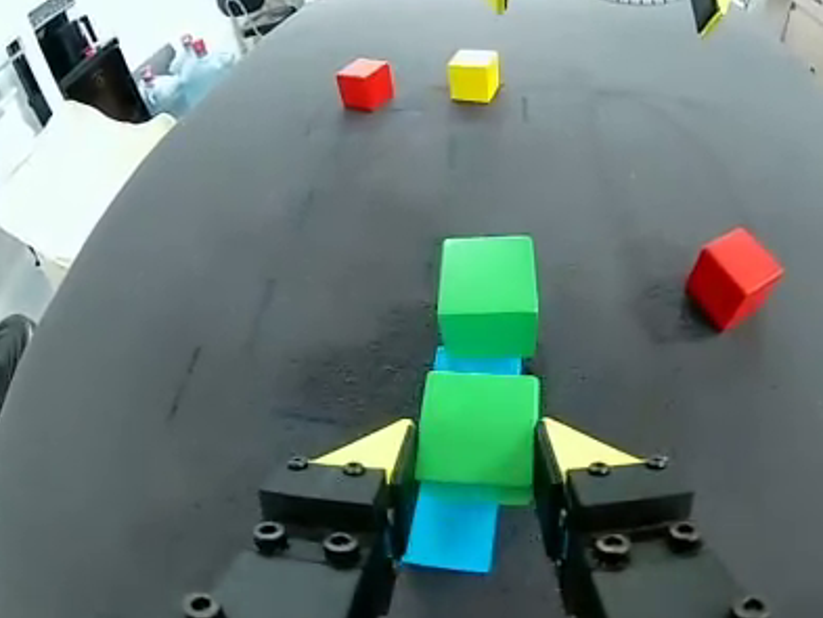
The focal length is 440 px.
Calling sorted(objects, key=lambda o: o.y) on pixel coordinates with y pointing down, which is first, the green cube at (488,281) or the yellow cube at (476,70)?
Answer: The yellow cube.
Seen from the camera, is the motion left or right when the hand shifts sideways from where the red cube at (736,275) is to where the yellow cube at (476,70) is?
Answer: Left.
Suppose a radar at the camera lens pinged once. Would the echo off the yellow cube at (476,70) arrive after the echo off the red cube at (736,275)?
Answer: Yes.
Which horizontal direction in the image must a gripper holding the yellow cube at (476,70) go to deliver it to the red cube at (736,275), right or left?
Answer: Right.
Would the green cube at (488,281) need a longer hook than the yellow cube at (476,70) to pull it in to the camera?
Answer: No.
